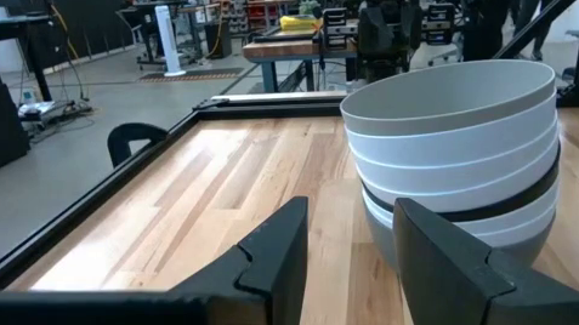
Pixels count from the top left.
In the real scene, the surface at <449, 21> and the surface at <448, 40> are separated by 2.8 cm, point to point.
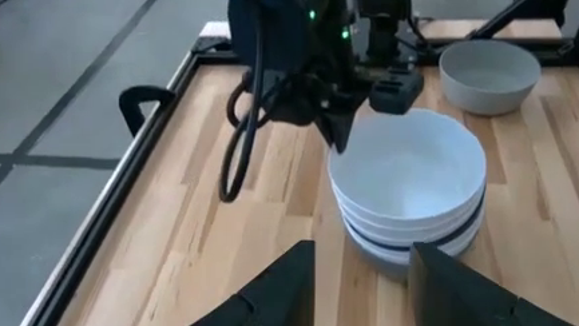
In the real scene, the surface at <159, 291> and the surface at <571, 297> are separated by 47.4 cm, point to point.
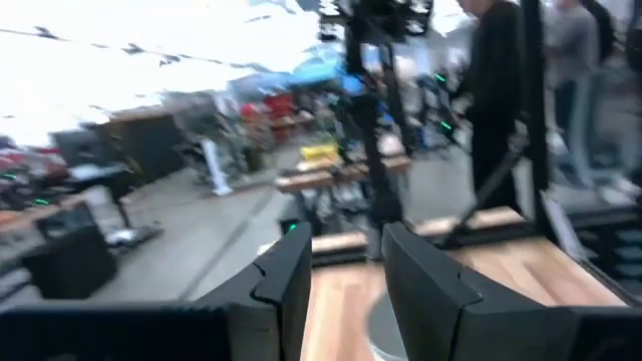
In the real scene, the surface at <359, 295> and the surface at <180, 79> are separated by 503.2 cm, point to point.
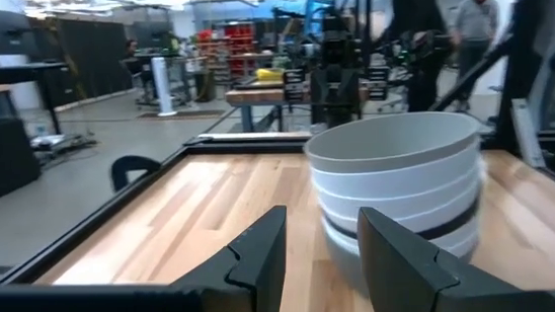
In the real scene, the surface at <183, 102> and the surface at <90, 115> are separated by 140.1 cm, point to point.
